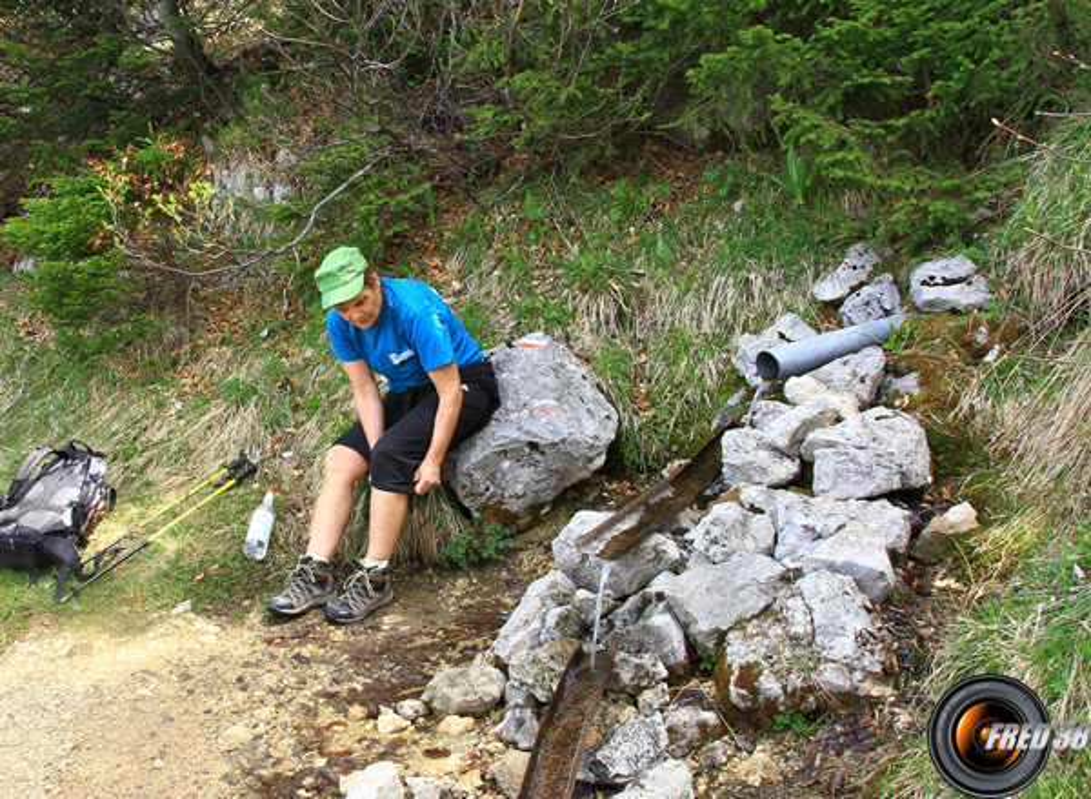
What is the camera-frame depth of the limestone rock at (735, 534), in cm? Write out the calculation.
Opposite edges: (685, 539), (774, 525)
Physical size parallel to the image plane ≈ 39.0 cm
Size in the image = √((774 - 685)² + (539 - 525)²) = 90 px
Focal length ≈ 800 px
Depth = focal length × physical size / size in the image = 800 × 39.0 / 90 = 346.7 cm
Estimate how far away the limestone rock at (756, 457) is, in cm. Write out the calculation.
Opposite edges: (721, 461), (800, 461)
Physical size parallel to the image plane ≈ 39.3 cm
Size in the image = 800 - 721 = 79 px
Depth = focal length × physical size / size in the image = 800 × 39.3 / 79 = 398.0 cm
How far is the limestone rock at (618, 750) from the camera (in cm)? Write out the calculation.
Opposite edges: (579, 782), (662, 715)
Physical size parallel to the image plane ≈ 37.2 cm
Size in the image = √((662 - 579)² + (782 - 715)²) = 107 px
Depth = focal length × physical size / size in the image = 800 × 37.2 / 107 = 278.1 cm
